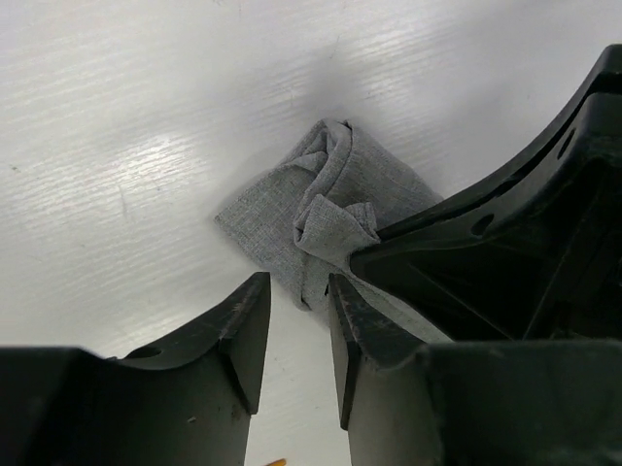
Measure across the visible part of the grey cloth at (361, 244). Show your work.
Physical size: about 9.1 cm
Opposite edges: (300, 306), (423, 183)
Size in pixels = sqrt((423 - 300)^2 + (306 - 183)^2) = 174 px
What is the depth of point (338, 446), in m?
0.240
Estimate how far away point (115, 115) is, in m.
0.175
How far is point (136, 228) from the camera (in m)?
0.187
